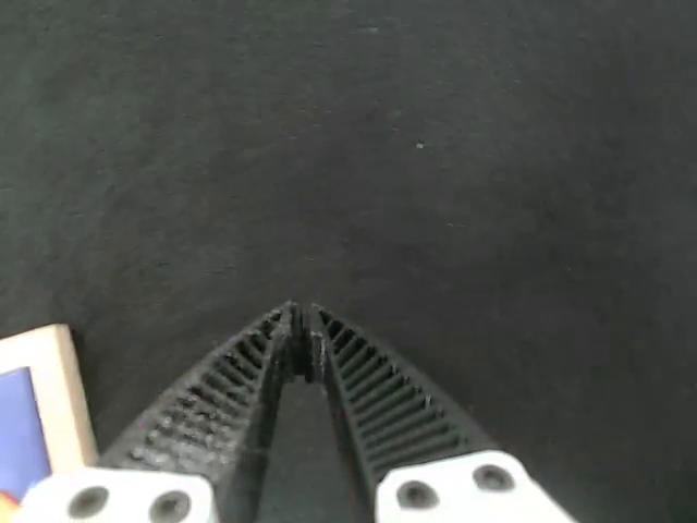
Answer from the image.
Prompt: Please verify whether the lens is less than 6.8 cm from the point at (306, 422). (Y/N)
Response: N

Prompt: Which of the point at (253, 418) and the bare black table located at (436, 163) is at the greater distance from the camera?
Response: the bare black table located at (436, 163)

Prompt: Along the viewing direction, how far away is the point at (644, 241)? [cm] Roughly is fine.
Response: 16 cm

